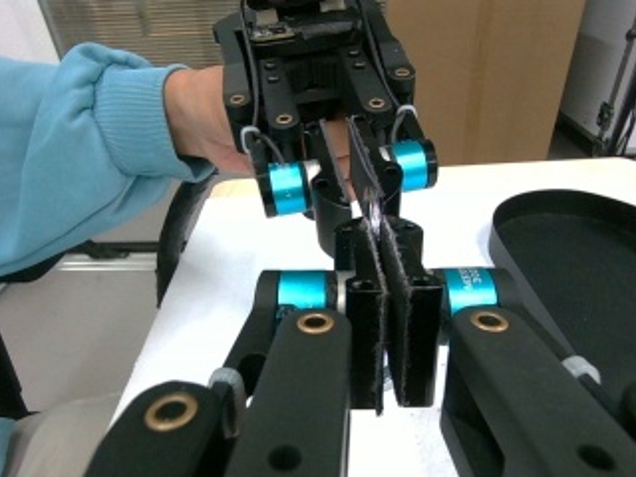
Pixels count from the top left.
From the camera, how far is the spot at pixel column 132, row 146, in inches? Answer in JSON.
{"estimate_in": 10.2}

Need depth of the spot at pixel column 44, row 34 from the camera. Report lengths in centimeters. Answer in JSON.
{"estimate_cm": 222.1}

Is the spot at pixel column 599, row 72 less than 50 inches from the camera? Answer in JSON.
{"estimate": false}

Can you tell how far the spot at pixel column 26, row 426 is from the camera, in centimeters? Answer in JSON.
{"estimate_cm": 45.0}

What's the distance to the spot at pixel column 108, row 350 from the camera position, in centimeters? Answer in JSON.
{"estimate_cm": 126.8}

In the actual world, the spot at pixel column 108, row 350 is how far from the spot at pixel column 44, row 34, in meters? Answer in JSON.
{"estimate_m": 1.841}

